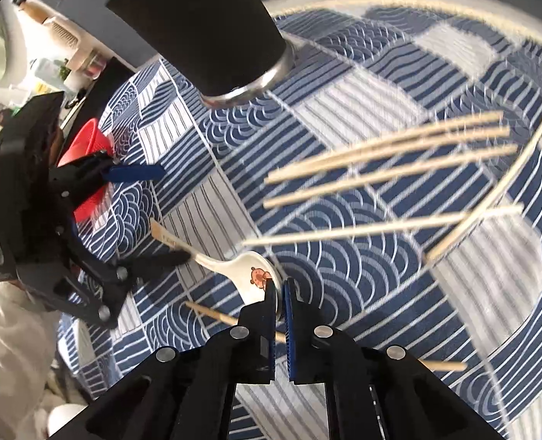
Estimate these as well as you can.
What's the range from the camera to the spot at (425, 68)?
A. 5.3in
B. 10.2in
A. 5.3in

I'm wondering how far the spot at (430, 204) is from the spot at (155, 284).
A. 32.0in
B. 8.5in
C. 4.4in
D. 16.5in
B. 8.5in

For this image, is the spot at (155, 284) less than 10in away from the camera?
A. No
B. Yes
B. Yes

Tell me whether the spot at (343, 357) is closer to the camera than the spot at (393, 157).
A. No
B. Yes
B. Yes

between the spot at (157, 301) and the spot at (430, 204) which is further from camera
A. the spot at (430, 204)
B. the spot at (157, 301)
B. the spot at (157, 301)

